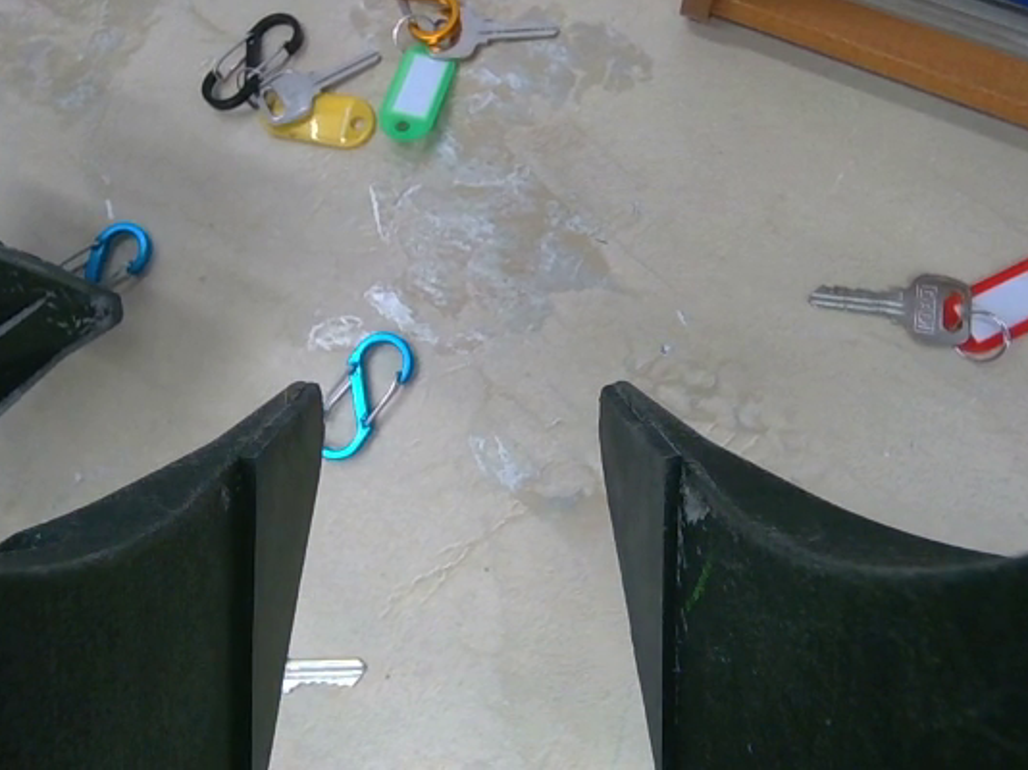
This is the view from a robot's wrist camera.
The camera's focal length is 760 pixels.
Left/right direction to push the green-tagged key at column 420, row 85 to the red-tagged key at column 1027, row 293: right.
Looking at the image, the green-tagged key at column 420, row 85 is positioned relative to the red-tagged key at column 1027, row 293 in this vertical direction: up.
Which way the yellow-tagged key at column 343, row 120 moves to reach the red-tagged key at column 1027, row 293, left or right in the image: right.
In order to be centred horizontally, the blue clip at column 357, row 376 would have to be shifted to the right.
